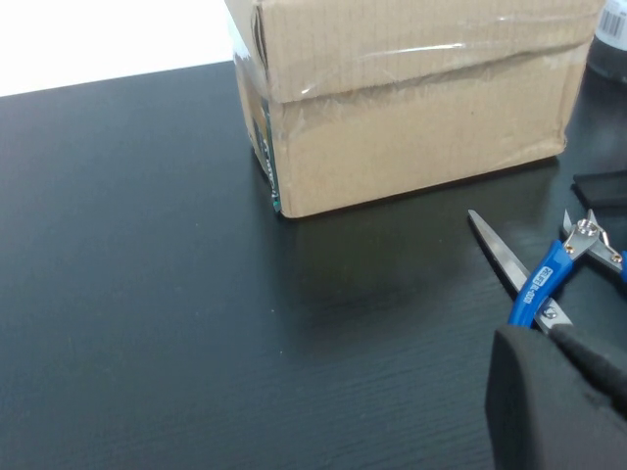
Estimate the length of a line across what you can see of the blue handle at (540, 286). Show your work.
Physical size ≈ 1.3 cm
Edges: (528, 278), (551, 294)
Size in pixels = √((551 - 528)² + (294 - 278)²) = 28 px
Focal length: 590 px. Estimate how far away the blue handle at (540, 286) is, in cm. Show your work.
Distance from the camera = focal length × physical size / size in pixels = 590 × 1.3 / 28 = 27.4 cm
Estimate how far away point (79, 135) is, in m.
0.46
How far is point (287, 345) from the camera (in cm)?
29.0
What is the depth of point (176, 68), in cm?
55.5
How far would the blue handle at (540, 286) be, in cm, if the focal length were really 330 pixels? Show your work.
Distance from the camera = focal length × physical size / size in pixels = 330 × 1.3 / 28 = 15.3 cm
